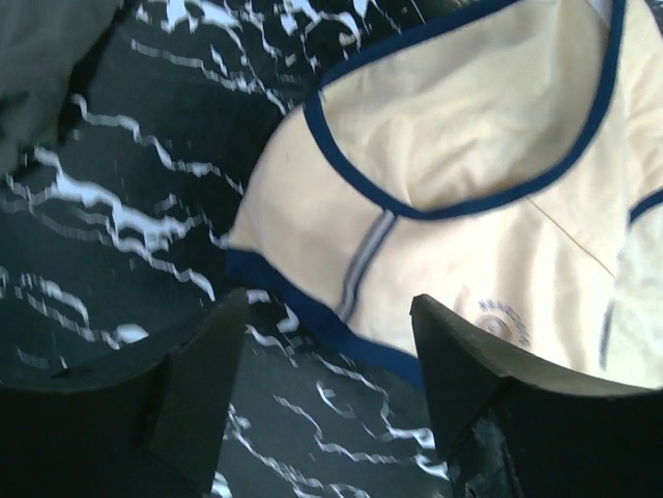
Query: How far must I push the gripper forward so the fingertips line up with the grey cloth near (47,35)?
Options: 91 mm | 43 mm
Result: 91 mm
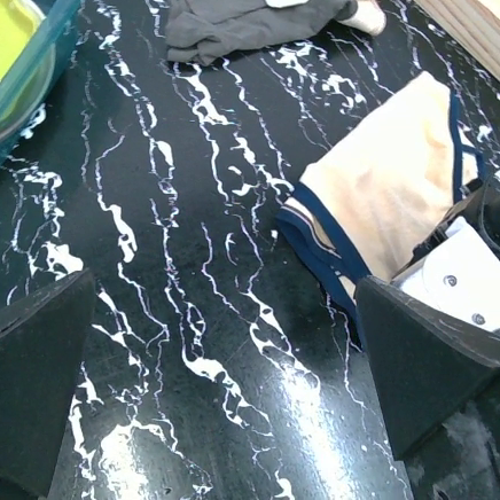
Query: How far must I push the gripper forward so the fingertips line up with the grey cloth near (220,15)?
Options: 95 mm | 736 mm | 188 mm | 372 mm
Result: 372 mm
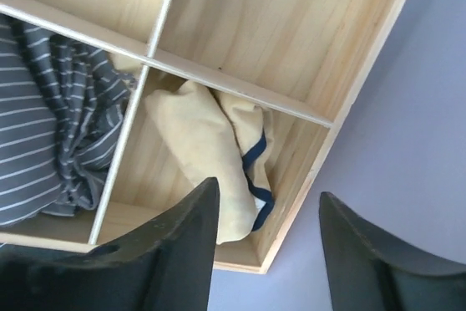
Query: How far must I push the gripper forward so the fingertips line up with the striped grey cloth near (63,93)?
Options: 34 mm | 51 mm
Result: 51 mm
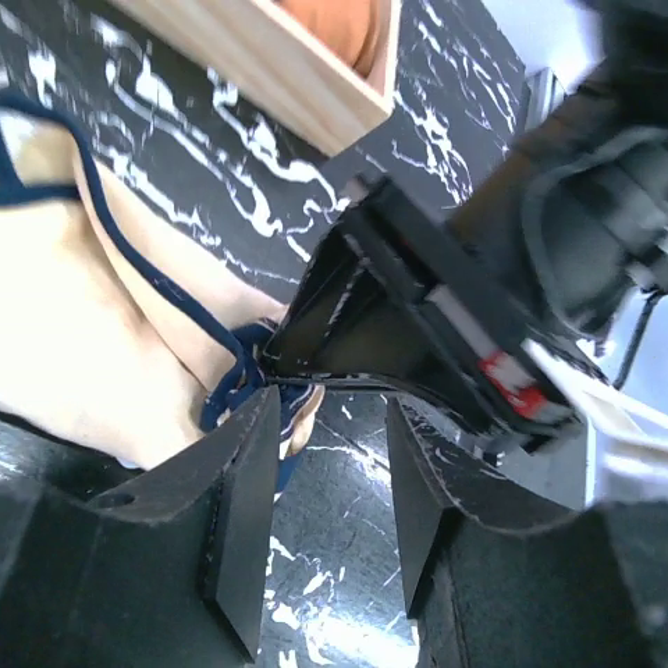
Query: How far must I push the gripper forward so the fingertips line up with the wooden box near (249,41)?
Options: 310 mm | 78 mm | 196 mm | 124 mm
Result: 196 mm
